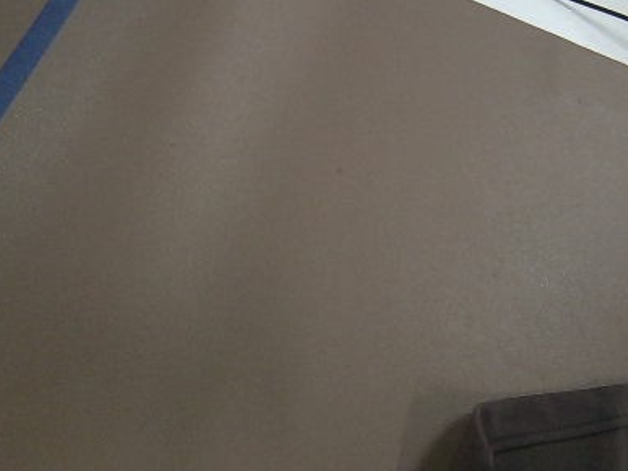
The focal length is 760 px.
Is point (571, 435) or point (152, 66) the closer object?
point (571, 435)

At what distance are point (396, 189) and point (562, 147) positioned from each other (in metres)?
0.08

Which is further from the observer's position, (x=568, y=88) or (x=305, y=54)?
(x=568, y=88)

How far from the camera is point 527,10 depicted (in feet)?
1.67

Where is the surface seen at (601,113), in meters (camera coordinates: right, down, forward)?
(0.131, -0.055, 0.336)

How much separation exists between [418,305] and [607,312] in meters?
0.08

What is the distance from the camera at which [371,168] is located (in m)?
0.29

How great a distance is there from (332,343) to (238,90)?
0.10m

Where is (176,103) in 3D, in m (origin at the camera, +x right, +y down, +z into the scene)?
(-0.051, -0.049, 0.284)

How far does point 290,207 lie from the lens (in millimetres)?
277

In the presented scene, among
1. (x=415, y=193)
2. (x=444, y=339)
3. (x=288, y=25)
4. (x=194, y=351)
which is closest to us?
(x=194, y=351)

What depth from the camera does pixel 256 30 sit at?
30.8 cm

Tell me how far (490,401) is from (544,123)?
129 millimetres

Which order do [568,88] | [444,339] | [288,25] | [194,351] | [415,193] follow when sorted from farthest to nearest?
[568,88] → [288,25] → [415,193] → [444,339] → [194,351]

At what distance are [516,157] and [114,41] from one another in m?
0.17

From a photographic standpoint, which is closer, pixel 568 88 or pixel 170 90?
pixel 170 90

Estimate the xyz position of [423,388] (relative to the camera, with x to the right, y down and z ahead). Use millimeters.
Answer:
(37, 52, 260)

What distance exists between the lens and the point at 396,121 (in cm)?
30.6

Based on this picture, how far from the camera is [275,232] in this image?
10.69 inches

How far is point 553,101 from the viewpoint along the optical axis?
0.33m

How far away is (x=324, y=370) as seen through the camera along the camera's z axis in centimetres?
25.4

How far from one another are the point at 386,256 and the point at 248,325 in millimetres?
58

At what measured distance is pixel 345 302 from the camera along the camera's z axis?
266mm
